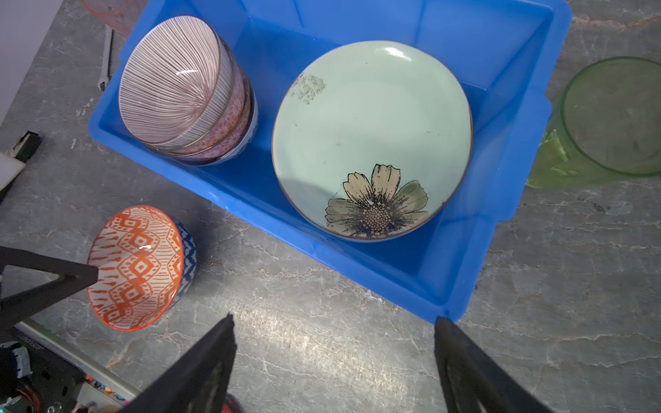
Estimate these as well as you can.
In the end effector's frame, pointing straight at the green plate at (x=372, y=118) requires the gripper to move up.
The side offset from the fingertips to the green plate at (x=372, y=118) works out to 4.4 centimetres right.
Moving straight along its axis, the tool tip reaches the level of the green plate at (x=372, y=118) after 19.7 centimetres.
